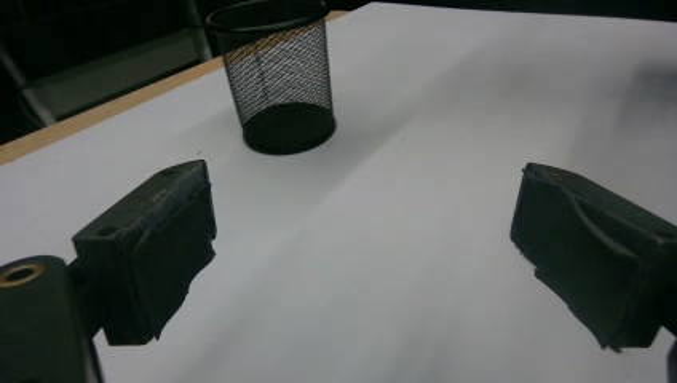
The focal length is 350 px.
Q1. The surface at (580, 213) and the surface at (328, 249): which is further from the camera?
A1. the surface at (328, 249)

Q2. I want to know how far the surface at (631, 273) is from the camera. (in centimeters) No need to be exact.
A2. about 6 centimeters

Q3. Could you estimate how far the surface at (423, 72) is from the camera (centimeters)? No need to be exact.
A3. about 39 centimeters

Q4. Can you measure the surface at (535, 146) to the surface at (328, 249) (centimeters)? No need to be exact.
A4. about 18 centimeters

